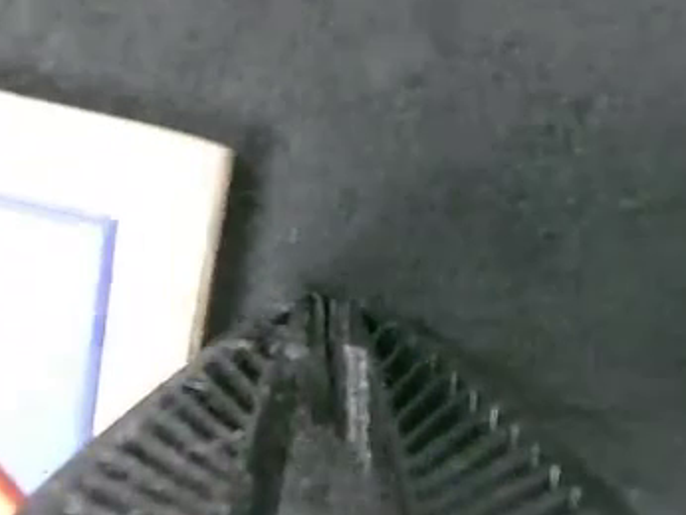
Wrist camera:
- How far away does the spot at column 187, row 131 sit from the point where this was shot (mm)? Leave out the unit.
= 113
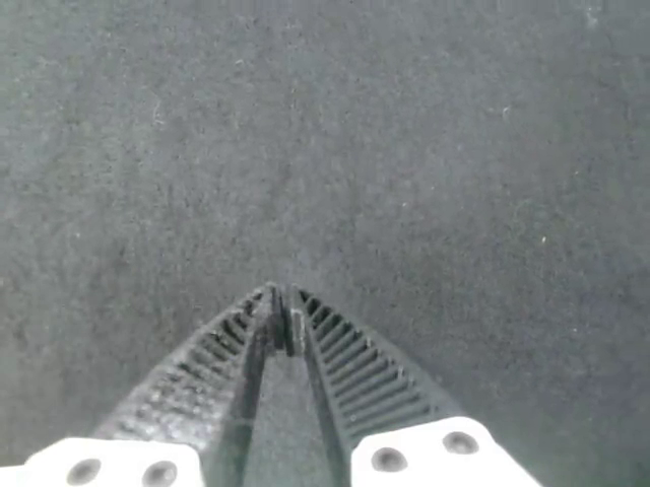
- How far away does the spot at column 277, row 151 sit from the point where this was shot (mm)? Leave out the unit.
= 171
